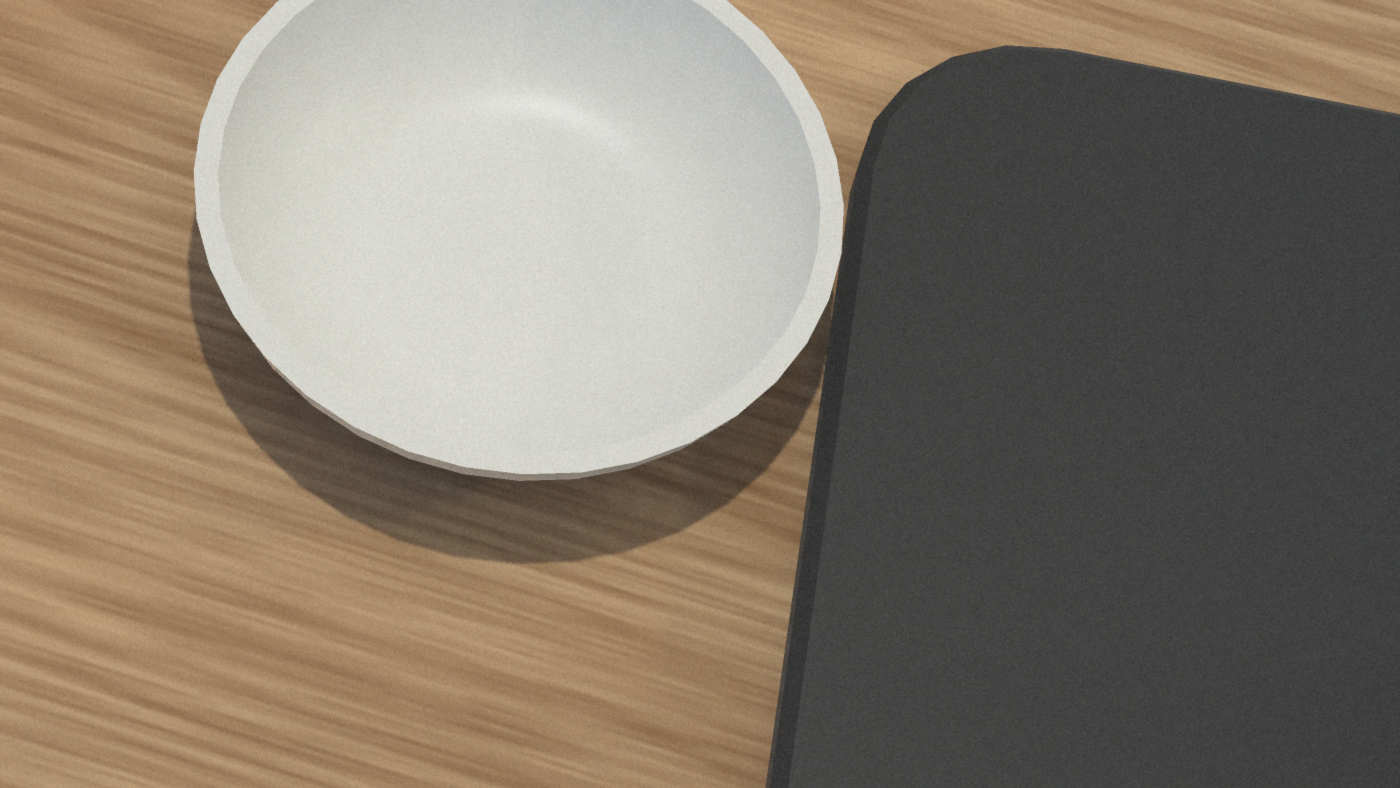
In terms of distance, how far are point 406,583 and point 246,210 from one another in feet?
0.170

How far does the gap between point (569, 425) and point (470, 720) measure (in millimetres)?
41

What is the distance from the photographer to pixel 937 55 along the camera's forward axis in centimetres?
57.4

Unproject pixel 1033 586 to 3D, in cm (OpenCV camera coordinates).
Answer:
(4.1, 2.4, 52.3)

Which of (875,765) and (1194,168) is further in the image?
(1194,168)

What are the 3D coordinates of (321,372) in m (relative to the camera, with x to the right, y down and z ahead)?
(-0.047, -0.003, 0.522)

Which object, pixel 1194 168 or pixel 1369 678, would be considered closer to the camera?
pixel 1369 678

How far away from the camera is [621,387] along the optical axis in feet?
1.756

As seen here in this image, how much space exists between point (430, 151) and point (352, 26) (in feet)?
0.063

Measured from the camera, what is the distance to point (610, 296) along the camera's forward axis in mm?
542

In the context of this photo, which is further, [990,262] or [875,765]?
[990,262]

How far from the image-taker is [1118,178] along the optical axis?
1.822 ft

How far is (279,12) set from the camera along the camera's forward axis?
53.7 cm

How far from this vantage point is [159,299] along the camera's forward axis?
53.8 centimetres

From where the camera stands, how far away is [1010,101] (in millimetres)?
559

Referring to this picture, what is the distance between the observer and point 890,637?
51.6 cm

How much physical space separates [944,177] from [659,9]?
0.142ft

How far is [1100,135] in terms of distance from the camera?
559 mm

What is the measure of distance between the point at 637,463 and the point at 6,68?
0.105 meters

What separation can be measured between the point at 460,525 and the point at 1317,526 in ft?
0.356

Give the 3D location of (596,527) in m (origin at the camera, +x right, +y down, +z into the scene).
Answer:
(-0.013, 0.017, 0.530)
